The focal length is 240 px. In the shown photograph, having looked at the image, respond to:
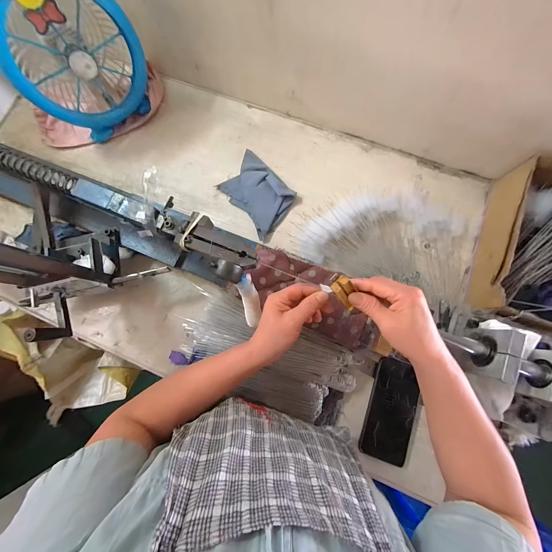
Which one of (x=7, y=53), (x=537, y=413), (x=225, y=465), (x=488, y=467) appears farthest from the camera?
(x=7, y=53)

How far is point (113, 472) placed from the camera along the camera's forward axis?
0.750ft

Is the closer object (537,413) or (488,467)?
(488,467)

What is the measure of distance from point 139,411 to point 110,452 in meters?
0.055

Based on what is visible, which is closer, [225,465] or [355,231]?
[225,465]

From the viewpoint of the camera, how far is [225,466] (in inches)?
8.77

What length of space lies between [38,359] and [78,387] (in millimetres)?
128

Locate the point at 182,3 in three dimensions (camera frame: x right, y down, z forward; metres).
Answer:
(-0.168, -0.490, 0.441)

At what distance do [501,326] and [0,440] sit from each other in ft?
5.764

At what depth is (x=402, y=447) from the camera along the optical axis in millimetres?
407

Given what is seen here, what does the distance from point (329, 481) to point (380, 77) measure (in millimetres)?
585

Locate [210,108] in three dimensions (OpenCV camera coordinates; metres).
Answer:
(-0.155, -0.397, 0.581)

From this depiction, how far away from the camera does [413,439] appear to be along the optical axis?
41.0 centimetres

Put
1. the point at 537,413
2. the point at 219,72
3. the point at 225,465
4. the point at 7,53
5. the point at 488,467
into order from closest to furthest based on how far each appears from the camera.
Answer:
the point at 225,465
the point at 488,467
the point at 537,413
the point at 7,53
the point at 219,72

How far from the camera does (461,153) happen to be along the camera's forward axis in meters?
0.477

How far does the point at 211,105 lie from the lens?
583 mm

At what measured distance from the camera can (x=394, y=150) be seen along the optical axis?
52.7 cm

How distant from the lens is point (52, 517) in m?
0.193

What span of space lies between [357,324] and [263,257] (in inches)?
7.51

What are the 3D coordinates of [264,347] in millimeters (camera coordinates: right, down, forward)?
(-15, 91, 311)

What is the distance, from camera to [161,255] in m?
0.448

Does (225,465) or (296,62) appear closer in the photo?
(225,465)

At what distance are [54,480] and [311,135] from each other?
0.658m
